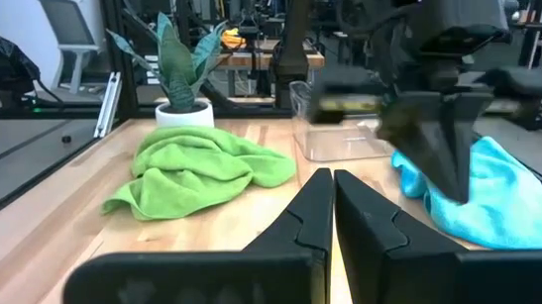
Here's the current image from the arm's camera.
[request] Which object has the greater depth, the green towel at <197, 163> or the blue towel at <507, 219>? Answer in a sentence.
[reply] The more distant is the green towel.
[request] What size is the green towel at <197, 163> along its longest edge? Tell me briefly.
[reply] Approximately 22.5 cm.
